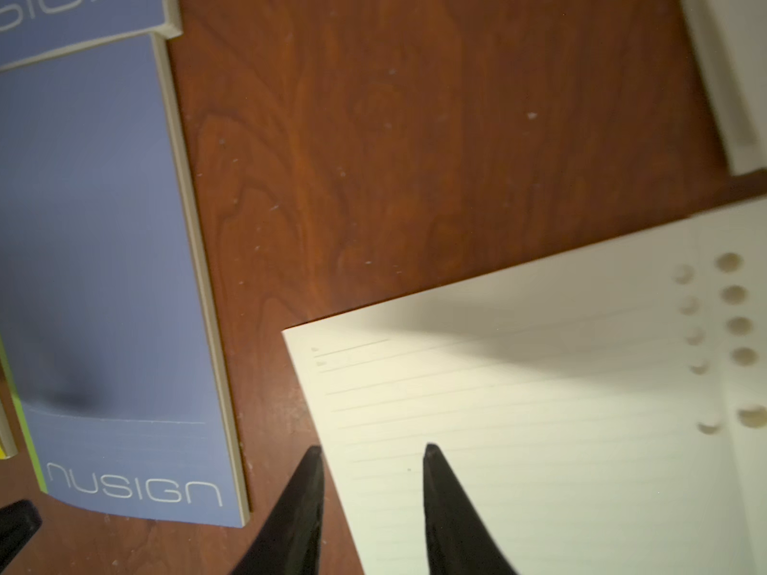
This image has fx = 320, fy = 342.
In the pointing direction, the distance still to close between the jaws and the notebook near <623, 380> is 2.6 cm.
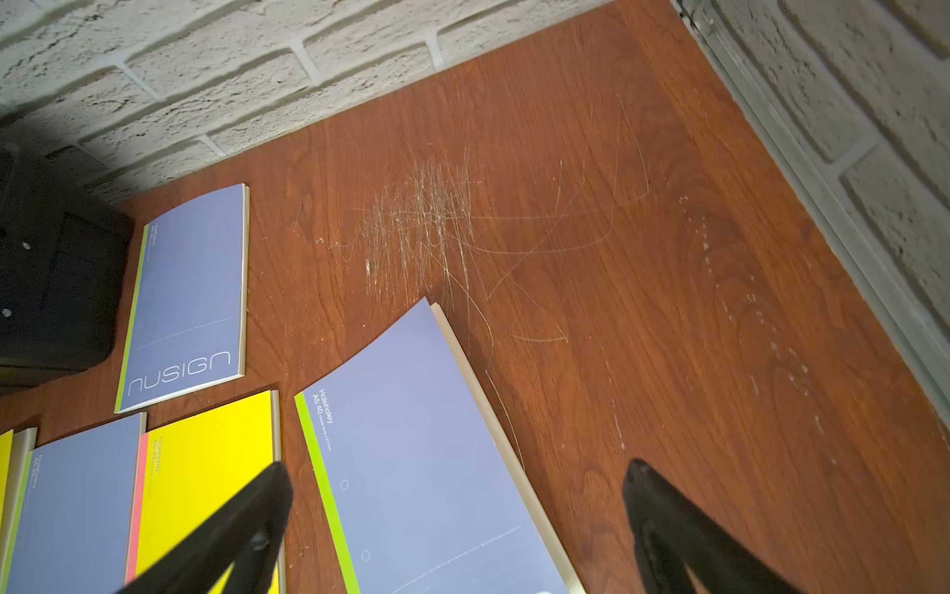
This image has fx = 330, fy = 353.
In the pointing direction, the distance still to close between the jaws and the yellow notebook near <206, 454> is 13.8 cm.
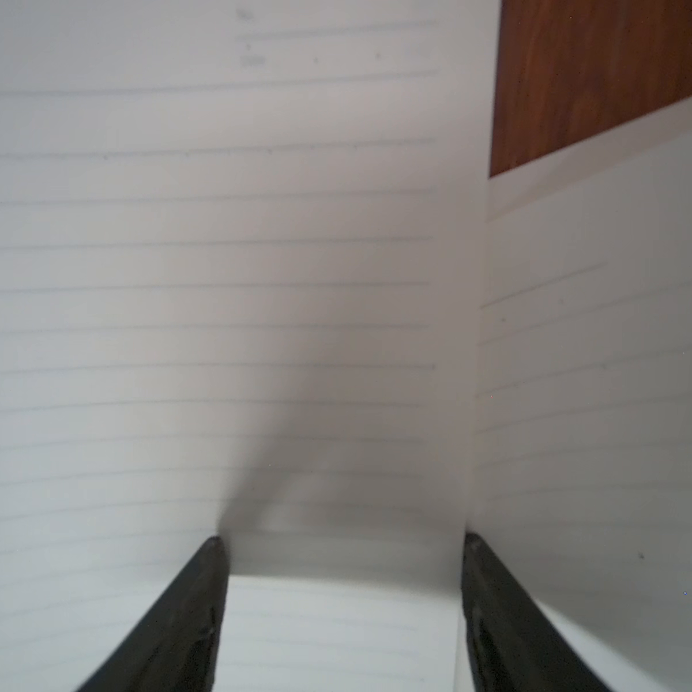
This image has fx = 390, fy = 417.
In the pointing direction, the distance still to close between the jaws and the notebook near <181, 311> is 1.4 cm.
